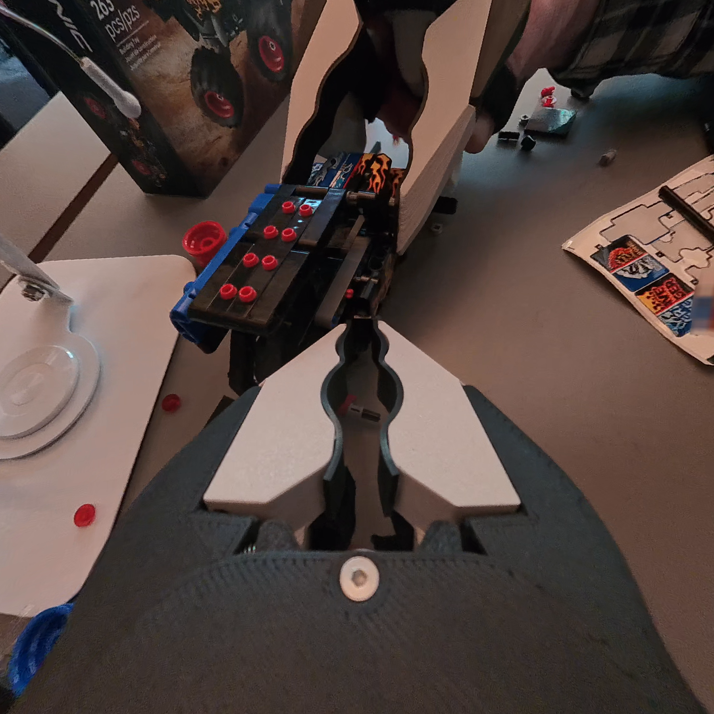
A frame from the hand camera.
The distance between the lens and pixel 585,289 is 0.191 m.
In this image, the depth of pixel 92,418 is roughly 0.201 m.
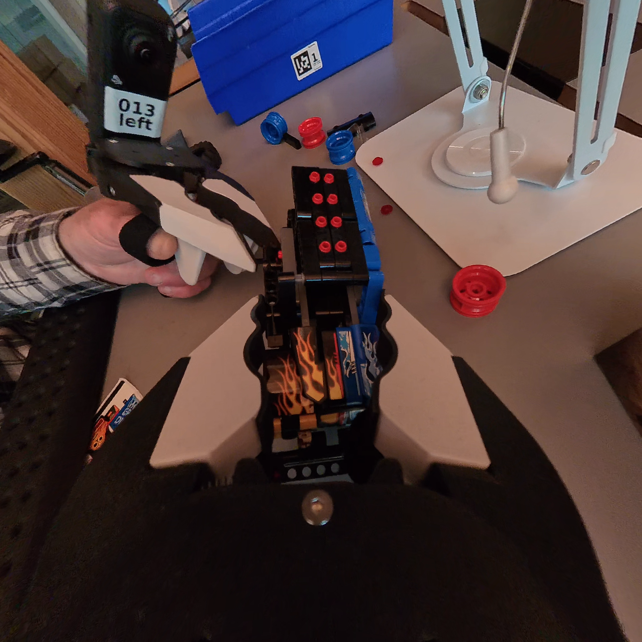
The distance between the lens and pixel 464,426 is 0.069 m.
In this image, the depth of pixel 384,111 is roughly 0.330 m.
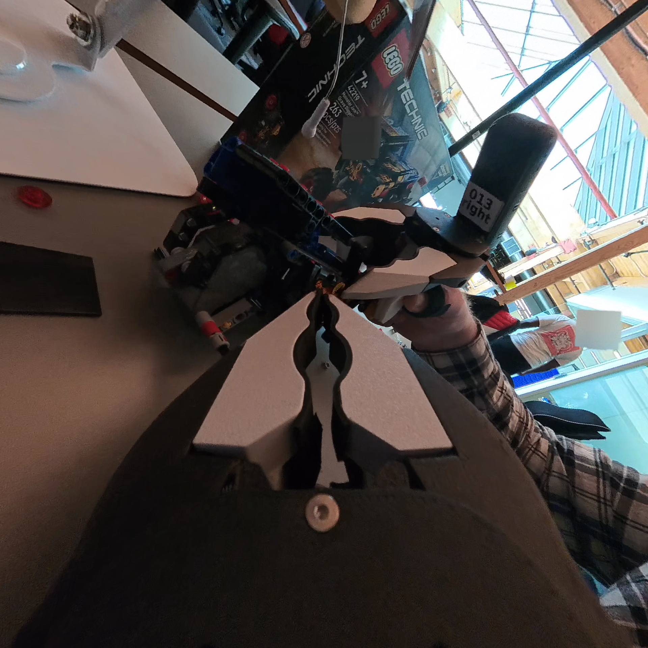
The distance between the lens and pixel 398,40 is 0.210 m.
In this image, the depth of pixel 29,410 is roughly 0.097 m.
